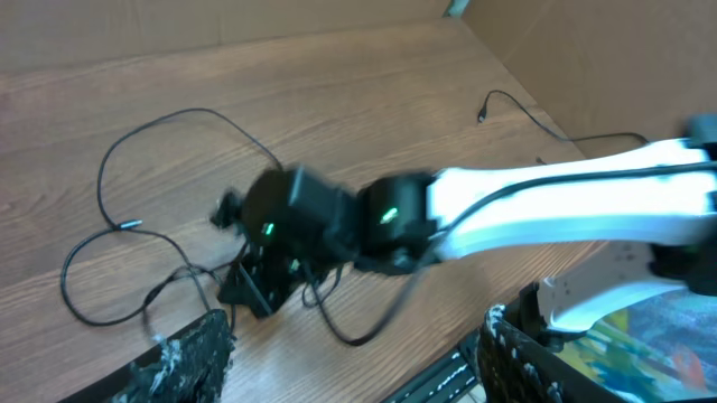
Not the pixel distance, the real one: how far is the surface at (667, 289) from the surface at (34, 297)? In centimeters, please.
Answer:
71.0 cm
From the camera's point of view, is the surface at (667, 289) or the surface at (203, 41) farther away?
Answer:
the surface at (203, 41)
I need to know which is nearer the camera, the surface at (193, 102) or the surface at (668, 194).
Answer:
the surface at (668, 194)
